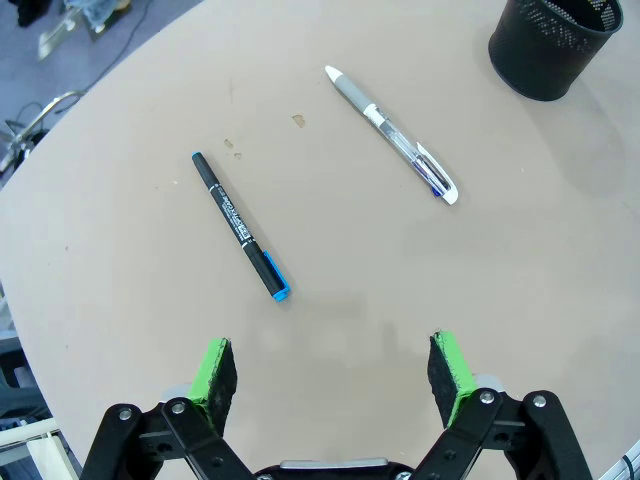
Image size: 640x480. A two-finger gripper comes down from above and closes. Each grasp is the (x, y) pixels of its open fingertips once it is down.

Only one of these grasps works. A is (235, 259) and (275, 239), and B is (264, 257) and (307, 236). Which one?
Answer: A

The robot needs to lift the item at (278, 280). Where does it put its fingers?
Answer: [[226, 251], [264, 217]]

